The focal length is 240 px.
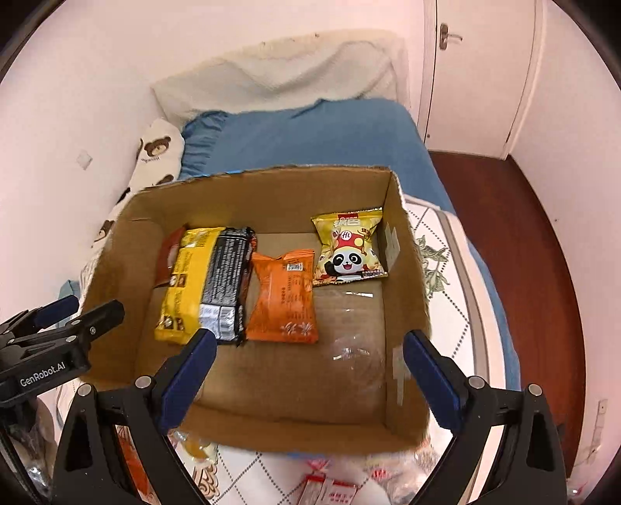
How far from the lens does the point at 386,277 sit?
0.832 ft

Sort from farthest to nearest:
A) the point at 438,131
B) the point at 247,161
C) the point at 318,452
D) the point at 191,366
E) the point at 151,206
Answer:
the point at 438,131 → the point at 247,161 → the point at 151,206 → the point at 318,452 → the point at 191,366

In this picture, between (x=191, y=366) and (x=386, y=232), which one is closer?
(x=191, y=366)

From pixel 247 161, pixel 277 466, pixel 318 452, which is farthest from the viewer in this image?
pixel 247 161

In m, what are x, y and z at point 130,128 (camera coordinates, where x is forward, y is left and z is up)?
(0.937, 1.045, 0.786)

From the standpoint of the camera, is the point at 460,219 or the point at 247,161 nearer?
the point at 247,161

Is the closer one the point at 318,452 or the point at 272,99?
the point at 318,452

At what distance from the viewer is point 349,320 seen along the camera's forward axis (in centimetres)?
25.5

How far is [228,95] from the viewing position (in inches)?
44.01

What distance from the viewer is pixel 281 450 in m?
0.120

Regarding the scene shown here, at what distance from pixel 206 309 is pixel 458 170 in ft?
5.777

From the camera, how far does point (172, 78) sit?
968mm

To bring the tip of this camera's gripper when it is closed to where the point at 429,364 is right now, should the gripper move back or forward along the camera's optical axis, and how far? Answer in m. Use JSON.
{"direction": "back", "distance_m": 0.052}

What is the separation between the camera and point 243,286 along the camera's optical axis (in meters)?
0.268

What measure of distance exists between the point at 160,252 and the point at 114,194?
106.3cm

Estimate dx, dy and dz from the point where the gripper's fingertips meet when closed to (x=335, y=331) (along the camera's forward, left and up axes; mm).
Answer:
(121, -27, -36)

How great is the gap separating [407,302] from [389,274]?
61 mm

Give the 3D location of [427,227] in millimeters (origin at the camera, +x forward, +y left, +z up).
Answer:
(308, -167, 51)

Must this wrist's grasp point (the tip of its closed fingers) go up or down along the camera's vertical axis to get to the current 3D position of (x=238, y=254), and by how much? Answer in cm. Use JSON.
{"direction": "up", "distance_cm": 4.7}

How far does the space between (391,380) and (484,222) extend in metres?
1.413

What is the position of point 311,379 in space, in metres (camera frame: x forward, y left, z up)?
(0.226, -0.002, -0.119)

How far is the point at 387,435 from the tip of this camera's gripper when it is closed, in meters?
0.124

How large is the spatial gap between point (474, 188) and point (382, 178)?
4.988 ft

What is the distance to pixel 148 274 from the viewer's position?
0.289 meters

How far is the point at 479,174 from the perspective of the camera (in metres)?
1.325

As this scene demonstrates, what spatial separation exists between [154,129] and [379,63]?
130.3cm

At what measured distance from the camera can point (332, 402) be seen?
0.212 m
